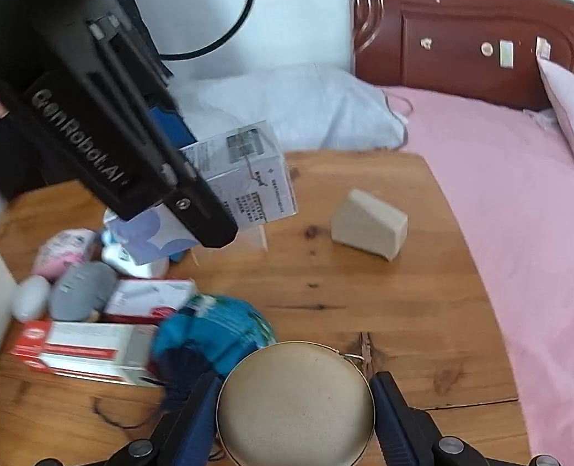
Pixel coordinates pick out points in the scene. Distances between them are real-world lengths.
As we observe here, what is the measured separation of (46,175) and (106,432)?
67.1 cm

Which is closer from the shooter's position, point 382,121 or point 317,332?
point 317,332

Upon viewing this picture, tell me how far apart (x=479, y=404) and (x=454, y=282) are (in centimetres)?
10.2

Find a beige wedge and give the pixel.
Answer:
(370, 226)

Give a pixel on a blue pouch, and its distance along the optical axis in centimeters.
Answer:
(218, 331), 18.6 centimeters

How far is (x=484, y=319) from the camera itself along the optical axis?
214 millimetres

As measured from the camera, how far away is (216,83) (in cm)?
80.5

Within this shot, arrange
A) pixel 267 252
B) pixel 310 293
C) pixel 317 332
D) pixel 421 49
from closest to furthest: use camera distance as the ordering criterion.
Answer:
pixel 317 332 < pixel 310 293 < pixel 267 252 < pixel 421 49

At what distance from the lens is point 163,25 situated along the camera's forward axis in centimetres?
93.0

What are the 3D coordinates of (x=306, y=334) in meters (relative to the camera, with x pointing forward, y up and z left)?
(0.222, -0.068, -0.013)

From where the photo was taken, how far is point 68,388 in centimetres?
19.8

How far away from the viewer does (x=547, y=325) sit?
32.8 centimetres

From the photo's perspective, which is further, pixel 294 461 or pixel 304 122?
pixel 304 122

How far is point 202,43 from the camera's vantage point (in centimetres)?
97.3

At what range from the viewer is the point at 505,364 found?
0.184 meters

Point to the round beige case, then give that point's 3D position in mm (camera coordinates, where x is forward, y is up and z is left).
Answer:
[295,413], at (96, -56, -2)

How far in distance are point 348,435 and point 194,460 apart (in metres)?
0.048

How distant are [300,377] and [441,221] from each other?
0.251 metres

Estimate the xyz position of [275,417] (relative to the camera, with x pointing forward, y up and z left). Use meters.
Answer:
(0.095, -0.058, 0.004)

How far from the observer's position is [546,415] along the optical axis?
0.247 m
